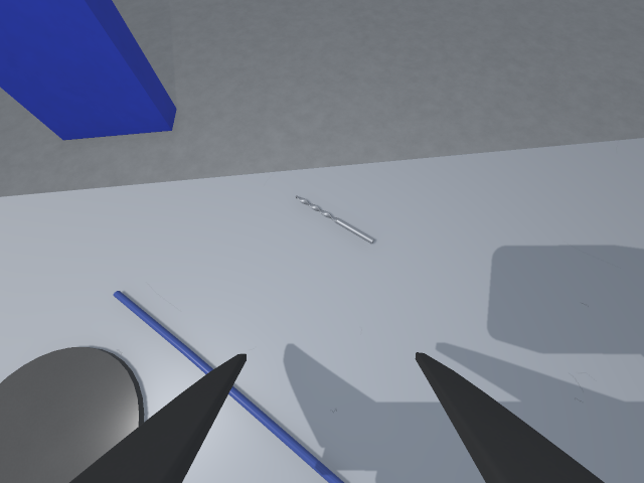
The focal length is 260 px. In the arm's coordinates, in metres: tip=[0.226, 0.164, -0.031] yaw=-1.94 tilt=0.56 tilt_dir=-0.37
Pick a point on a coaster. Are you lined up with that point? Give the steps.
Coaster: pixel (64, 414)
Going straight down, the gripper lands at: (330, 358)
Offset right in the picture: about -0.132 m
Offset up in the picture: about -0.024 m
Picture right, in the arm's axes = (cos(yaw), sin(yaw)) = (cos(-1.94), sin(-1.94)) = (-0.361, -0.933)
Picture up, in the arm's axes = (-sin(yaw), cos(yaw)) = (0.933, -0.361)
Move = offset right * picture right + offset up * picture up = -0.132 * (-0.361, -0.933) + (-0.024) * (0.933, -0.361) = (0.025, 0.132) m
Goal = tip + move = (0.226, 0.164) + (0.025, 0.132) = (0.251, 0.296) m
Length of the move = sqrt(0.025^2 + 0.132^2) = 0.134 m
Lined up (within 0.02 m)? 0.134 >= 0.02, so no
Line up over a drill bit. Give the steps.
Drill bit: pixel (338, 220)
Going straight down, the gripper lands at: (330, 358)
Offset right in the picture: about 0.007 m
Offset up in the picture: about 0.083 m
Picture right, in the arm's axes = (cos(yaw), sin(yaw)) = (cos(-1.94), sin(-1.94)) = (-0.361, -0.933)
Picture up, in the arm's axes = (-sin(yaw), cos(yaw)) = (0.933, -0.361)
Move = offset right * picture right + offset up * picture up = 0.007 * (-0.361, -0.933) + 0.083 * (0.933, -0.361) = (0.075, -0.036) m
Goal = tip + move = (0.226, 0.164) + (0.075, -0.036) = (0.301, 0.128) m
Length of the move = sqrt(0.075^2 + (-0.036)^2) = 0.083 m
Lined up before moving (within 0.02 m)? 0.083 >= 0.02, so no
